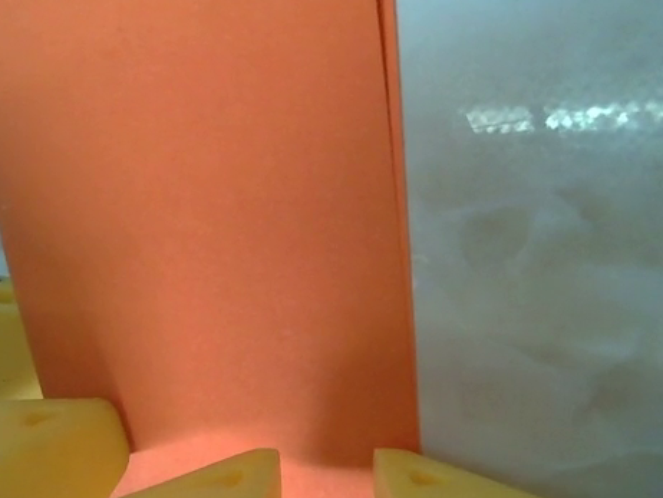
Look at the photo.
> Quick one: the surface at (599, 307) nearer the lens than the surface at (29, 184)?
Yes.
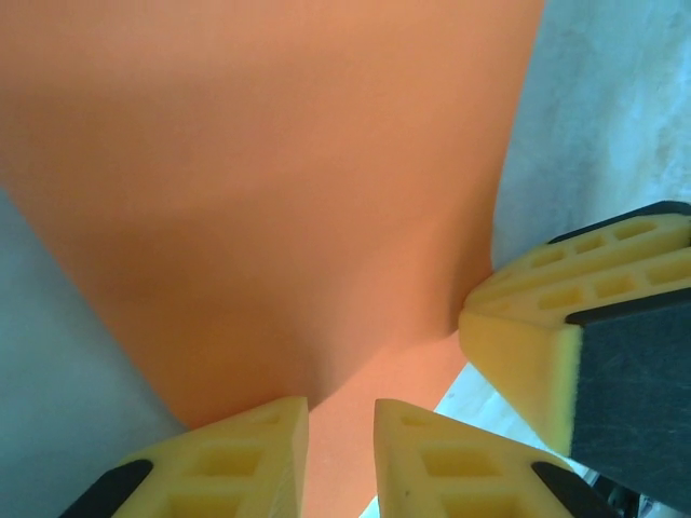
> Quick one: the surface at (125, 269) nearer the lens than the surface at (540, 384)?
Yes.
